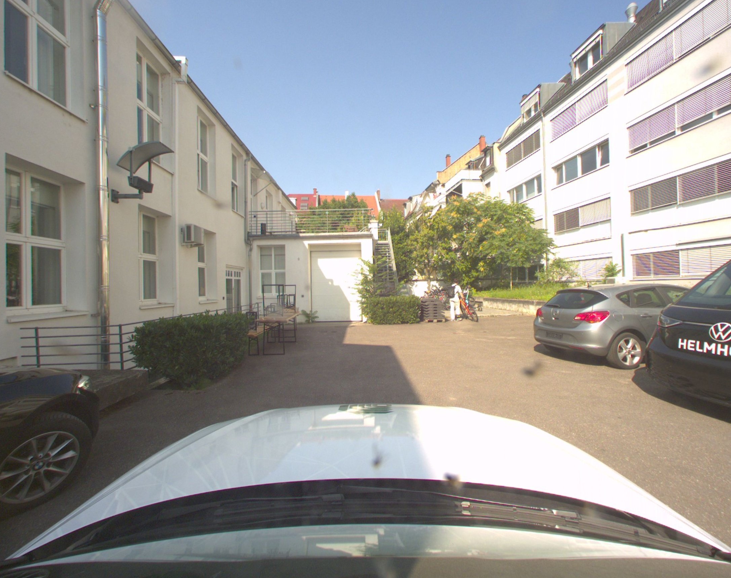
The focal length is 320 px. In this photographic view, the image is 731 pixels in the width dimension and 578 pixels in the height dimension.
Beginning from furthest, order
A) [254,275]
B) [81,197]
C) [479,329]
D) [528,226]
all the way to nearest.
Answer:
[528,226]
[254,275]
[479,329]
[81,197]

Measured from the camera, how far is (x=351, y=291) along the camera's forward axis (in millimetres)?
15653

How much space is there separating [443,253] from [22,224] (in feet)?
59.7

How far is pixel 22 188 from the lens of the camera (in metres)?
5.27

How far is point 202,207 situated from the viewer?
10.7 m

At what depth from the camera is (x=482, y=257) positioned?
855 inches

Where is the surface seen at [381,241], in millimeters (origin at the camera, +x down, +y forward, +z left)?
(-3328, 23115, -1131)

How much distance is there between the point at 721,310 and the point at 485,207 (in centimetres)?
1939

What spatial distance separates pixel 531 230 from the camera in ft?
65.7

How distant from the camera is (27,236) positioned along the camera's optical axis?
531cm

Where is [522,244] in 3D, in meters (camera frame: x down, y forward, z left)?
(-2.47, 18.24, -8.78)

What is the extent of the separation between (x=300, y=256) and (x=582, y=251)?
16.0m

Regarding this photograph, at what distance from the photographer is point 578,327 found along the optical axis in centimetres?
594

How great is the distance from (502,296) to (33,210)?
18.1m

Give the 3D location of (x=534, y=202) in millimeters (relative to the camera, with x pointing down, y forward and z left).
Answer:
(-6010, 22946, -11884)

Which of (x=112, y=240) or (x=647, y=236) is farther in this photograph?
(x=647, y=236)

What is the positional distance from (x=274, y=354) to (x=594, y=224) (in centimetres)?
1901

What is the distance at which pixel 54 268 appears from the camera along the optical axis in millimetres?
6070

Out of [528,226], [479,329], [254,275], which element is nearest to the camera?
[479,329]

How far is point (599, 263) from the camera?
17.9 metres

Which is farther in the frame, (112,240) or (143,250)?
(143,250)

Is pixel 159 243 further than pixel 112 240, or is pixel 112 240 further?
pixel 159 243

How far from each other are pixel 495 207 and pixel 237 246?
16.7m
